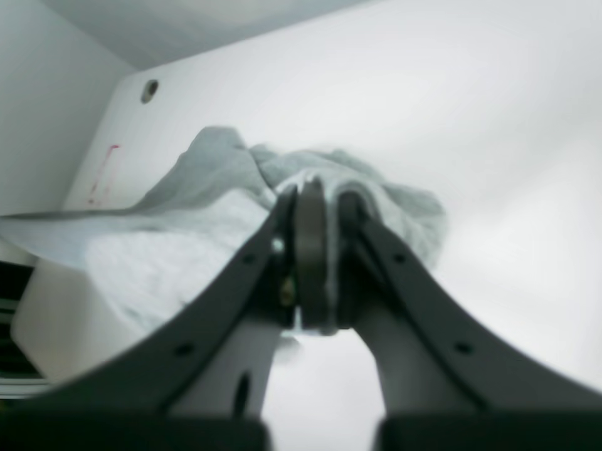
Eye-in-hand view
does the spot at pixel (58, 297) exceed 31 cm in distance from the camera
yes
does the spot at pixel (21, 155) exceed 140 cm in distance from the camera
no
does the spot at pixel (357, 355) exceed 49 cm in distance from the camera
no
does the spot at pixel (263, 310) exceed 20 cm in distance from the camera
no
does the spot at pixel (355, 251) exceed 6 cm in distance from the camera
yes
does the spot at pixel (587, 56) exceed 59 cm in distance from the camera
no
